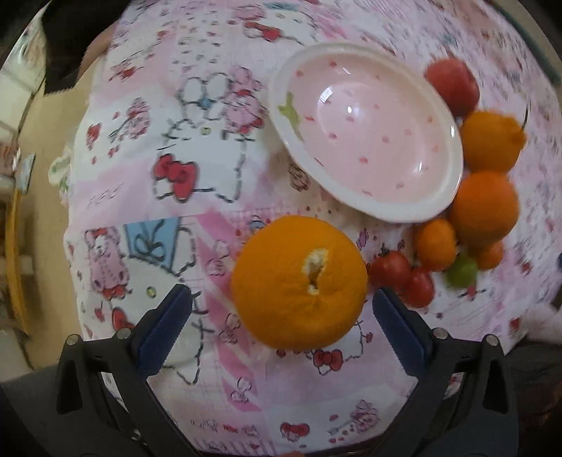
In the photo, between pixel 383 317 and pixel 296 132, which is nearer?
pixel 383 317

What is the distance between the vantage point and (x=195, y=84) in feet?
0.55

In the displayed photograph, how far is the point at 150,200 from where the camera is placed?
143 mm

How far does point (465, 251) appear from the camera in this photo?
0.549ft

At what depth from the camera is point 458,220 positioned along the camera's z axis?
5.74 inches

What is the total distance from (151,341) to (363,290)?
106 mm

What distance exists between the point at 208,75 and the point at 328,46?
126 mm

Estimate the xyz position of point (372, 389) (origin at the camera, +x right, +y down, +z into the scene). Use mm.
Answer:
(80, 146, 138)

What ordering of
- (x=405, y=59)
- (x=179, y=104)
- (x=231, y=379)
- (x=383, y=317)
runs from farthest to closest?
(x=405, y=59), (x=179, y=104), (x=231, y=379), (x=383, y=317)

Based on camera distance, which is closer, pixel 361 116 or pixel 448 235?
pixel 448 235

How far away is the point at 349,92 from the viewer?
0.18 meters

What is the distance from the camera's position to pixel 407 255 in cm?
16.5

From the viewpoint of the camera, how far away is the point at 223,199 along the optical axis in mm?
150

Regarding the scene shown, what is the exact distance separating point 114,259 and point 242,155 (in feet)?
0.44

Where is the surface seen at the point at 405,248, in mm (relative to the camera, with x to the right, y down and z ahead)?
(107, 20, 166)

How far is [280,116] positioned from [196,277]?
134mm

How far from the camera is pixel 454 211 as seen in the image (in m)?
0.15

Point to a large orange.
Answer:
[299, 281]
